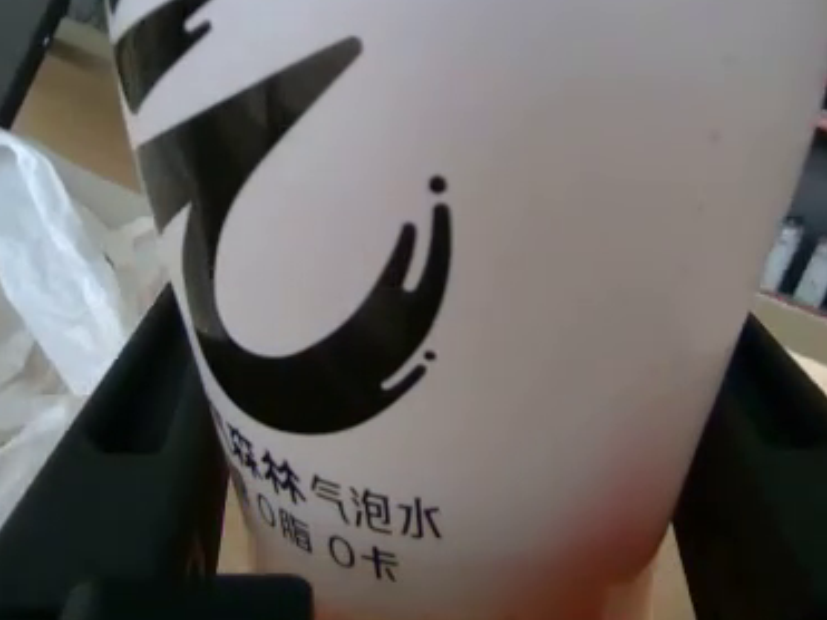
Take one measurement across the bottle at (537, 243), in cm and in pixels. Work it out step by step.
Actual size ≈ 5.7 cm
Opposite edges: (166, 243), (765, 243)
Size in the image = 765 - 166 = 599 px
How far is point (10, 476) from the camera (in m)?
0.271
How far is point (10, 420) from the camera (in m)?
0.403
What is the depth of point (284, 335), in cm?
6.8
